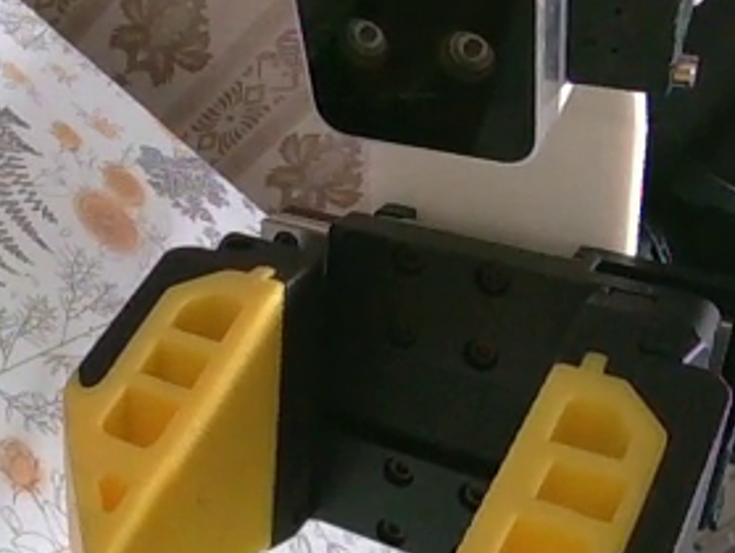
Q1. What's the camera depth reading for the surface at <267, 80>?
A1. 26.6 inches

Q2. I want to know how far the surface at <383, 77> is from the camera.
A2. 6.7 inches

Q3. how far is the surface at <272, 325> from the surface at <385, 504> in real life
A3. 2.1 inches

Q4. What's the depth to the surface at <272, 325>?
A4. 7.0 inches

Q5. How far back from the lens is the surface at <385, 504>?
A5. 8.2 inches

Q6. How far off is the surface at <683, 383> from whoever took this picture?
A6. 6.2 inches

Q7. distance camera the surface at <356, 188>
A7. 28.1 inches

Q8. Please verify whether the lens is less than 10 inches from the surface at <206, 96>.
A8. no

